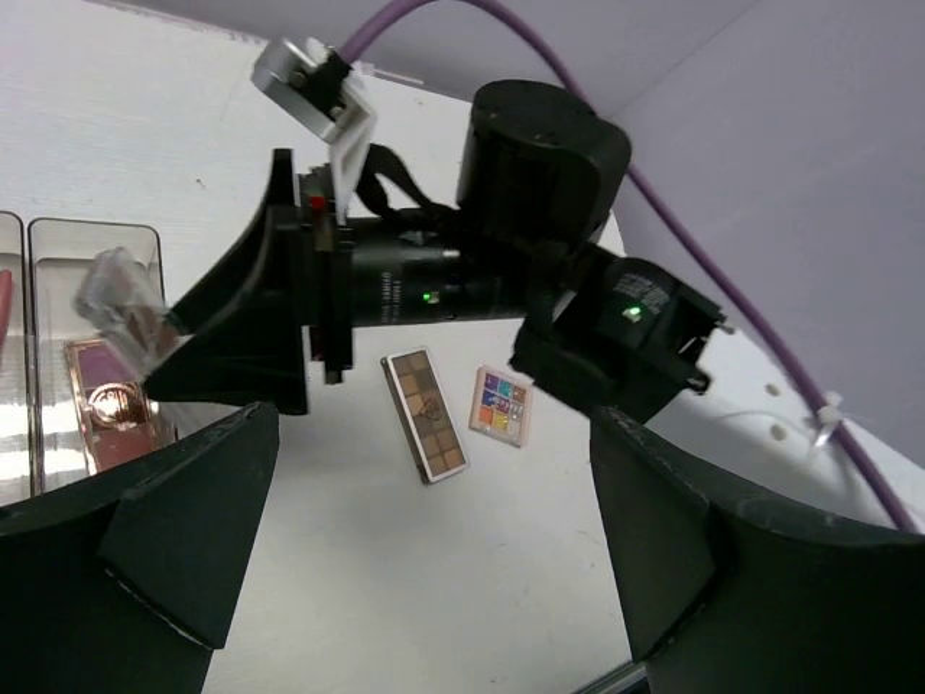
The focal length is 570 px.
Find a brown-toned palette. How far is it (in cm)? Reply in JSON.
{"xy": [428, 427], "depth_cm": 55.5}
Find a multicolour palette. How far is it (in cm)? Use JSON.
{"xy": [502, 401], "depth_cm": 61.7}
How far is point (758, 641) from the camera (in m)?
0.068
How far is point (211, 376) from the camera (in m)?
0.270
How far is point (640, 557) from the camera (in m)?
0.109
